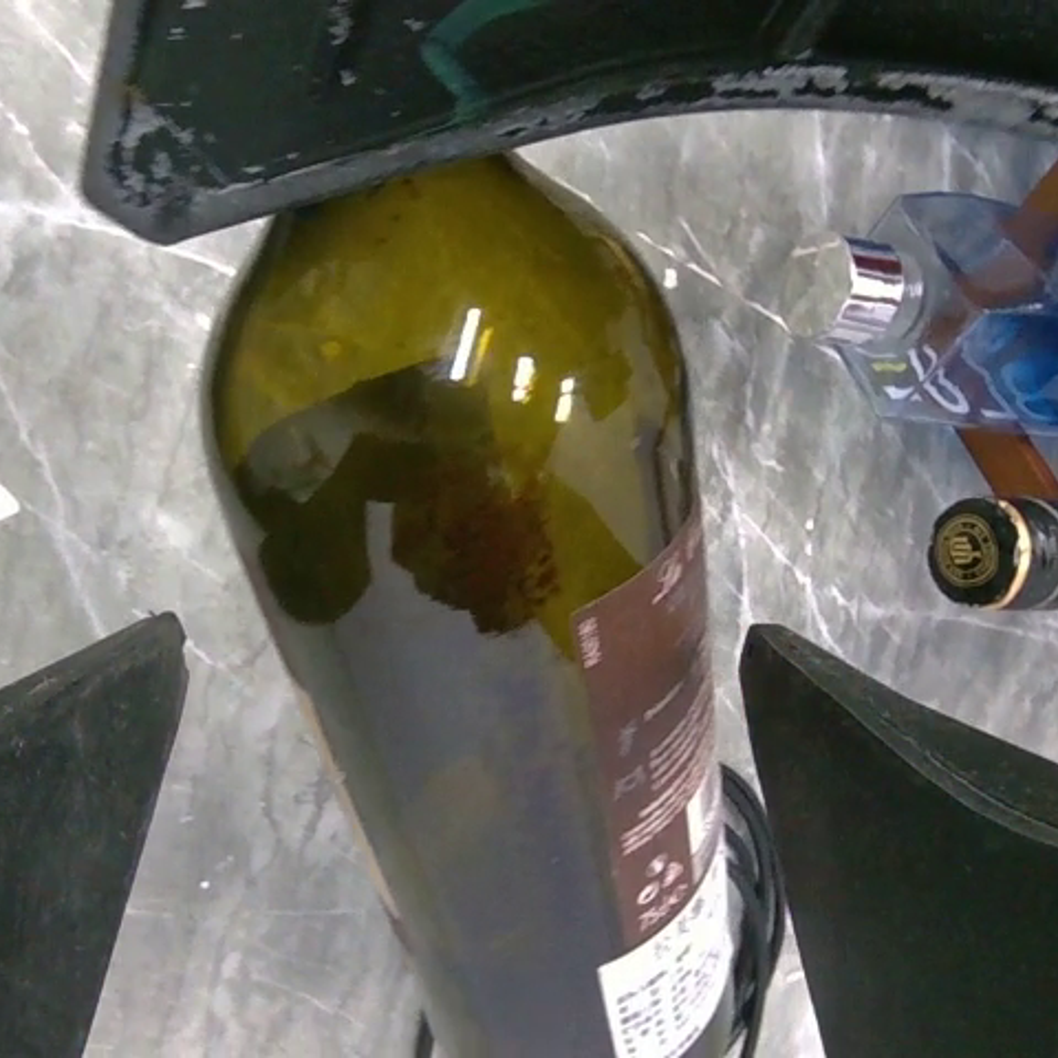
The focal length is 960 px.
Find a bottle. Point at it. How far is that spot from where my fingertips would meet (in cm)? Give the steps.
Where the fingertips would meet: pixel (456, 645), depth ~ 14.9 cm
Bottle: pixel (446, 397), depth ~ 11.7 cm
Forward = object depth - fingertip depth = 11.7 - 14.9 = -3.2 cm
Right of the fingertips ~ 0.0 cm
Down from the fingertips ~ -3.4 cm
Distance = sqrt(forward**2 + right**2 + down**2) = sqrt((-3.2)**2 + 0.0**2 + (-3.4)**2) = 4.7 cm
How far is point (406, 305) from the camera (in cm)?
11.6
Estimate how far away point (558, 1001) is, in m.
0.17
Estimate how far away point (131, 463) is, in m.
0.29
